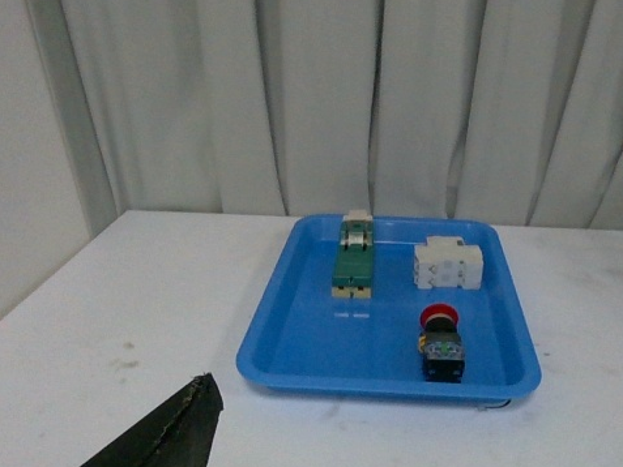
the blue tray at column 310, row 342 lateral displacement from the gripper axis (m; positive means right)	-0.071
the blue tray forward separation from the gripper tips along the gripper's axis (m)	0.337
the button separation from fingertips (m)	0.372
